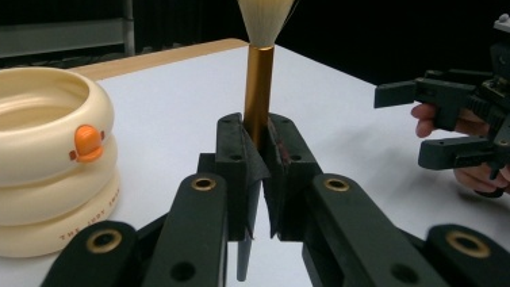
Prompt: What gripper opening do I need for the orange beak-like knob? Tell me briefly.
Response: Roughly 1.4 centimeters.

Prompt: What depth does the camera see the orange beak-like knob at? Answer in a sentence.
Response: The orange beak-like knob sits about 16.6 centimeters away.

